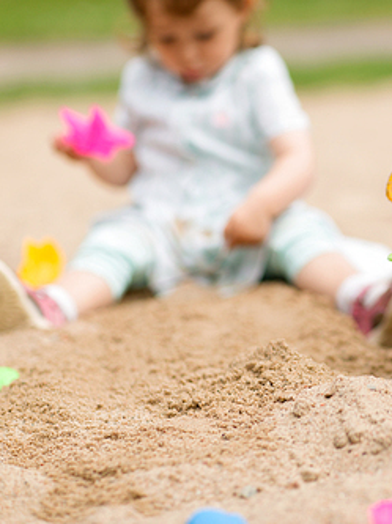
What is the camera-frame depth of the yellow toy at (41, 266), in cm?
237.7
